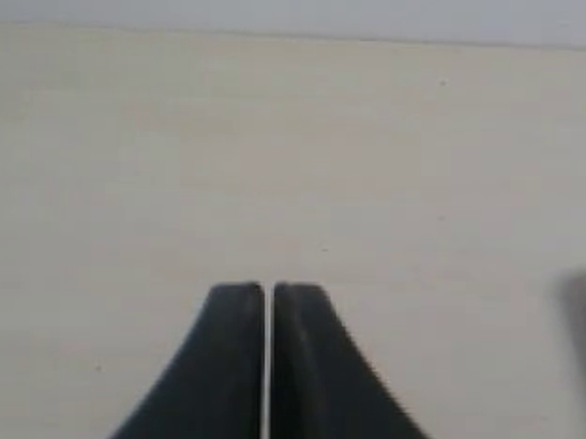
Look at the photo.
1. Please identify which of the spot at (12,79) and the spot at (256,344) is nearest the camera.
I'd say the spot at (256,344).
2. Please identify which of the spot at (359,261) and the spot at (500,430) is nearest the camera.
I'd say the spot at (500,430).
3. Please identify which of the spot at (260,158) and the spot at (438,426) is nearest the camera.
I'd say the spot at (438,426).
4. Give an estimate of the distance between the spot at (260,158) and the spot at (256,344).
I get 42.6 cm.
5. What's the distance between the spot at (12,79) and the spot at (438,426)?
Around 35.7 cm.
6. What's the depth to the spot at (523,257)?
I'd say 46.4 cm.
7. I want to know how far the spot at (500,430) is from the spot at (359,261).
They're about 11.1 cm apart.
